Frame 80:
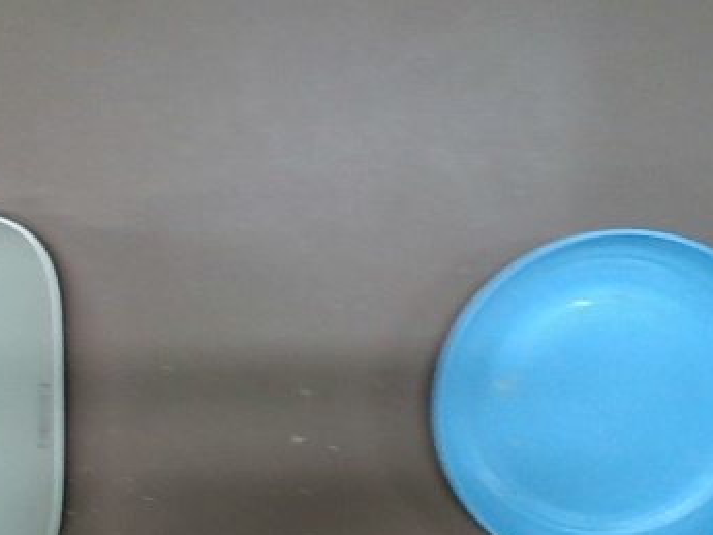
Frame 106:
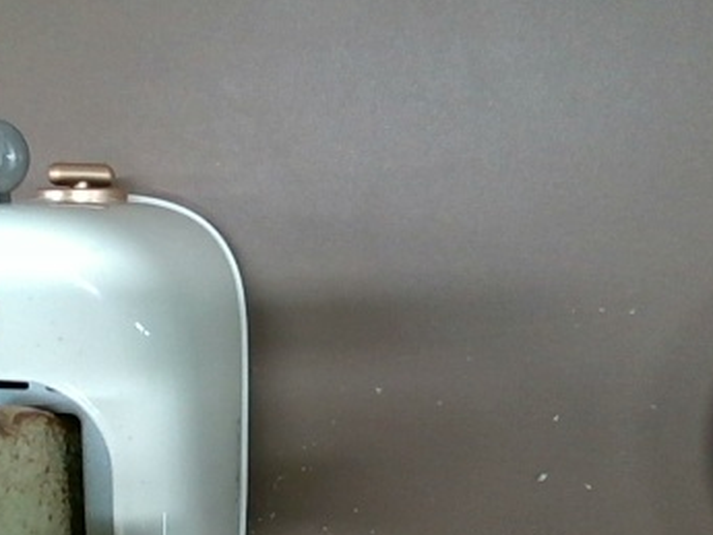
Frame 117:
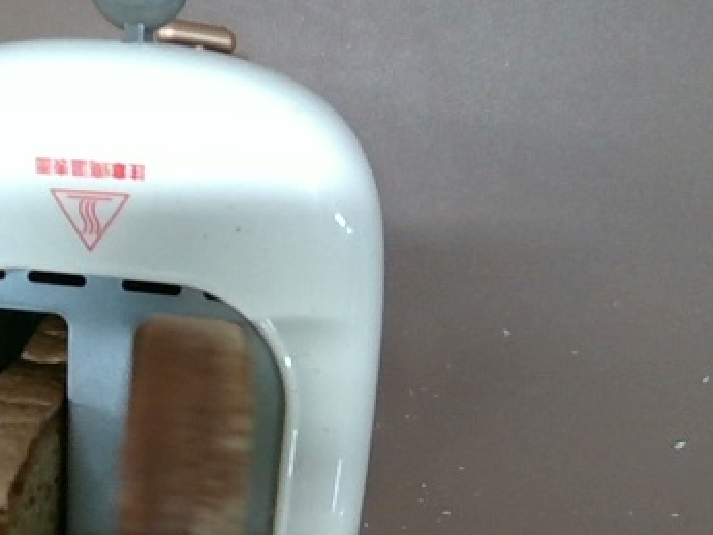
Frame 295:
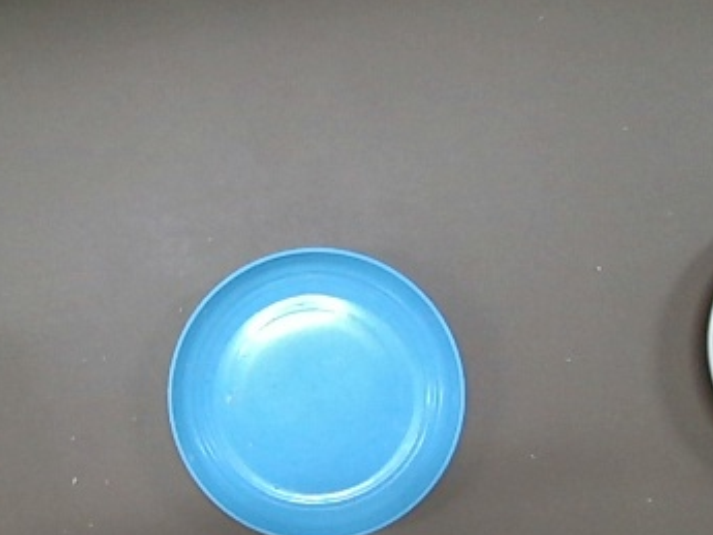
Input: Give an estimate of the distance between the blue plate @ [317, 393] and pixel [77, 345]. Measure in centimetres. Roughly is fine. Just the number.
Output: 17
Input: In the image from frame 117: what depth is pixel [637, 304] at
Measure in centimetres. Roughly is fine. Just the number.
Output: 35
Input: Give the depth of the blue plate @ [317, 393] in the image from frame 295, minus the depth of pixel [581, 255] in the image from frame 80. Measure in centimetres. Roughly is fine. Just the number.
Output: 8
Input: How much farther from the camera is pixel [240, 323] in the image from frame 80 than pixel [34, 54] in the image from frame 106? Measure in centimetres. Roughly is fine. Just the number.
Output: 11
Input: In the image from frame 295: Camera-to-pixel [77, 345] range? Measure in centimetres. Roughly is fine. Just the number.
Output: 54
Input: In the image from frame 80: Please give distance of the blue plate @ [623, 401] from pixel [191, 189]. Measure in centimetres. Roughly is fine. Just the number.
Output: 28
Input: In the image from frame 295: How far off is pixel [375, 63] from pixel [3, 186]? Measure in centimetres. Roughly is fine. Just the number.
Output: 28
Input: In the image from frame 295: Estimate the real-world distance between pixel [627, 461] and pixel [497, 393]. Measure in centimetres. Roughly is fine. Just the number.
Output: 10
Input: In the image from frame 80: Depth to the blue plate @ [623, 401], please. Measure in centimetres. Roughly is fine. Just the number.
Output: 48
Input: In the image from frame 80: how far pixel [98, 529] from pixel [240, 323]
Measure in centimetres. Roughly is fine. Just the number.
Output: 16
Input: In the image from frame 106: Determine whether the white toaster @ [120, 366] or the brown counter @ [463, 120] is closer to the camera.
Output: white toaster
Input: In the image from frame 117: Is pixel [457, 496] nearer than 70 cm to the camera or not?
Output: yes
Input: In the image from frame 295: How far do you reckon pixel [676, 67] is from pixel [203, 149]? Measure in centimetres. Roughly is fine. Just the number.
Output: 33
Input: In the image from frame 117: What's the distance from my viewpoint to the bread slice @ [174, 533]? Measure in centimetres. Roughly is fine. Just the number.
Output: 10
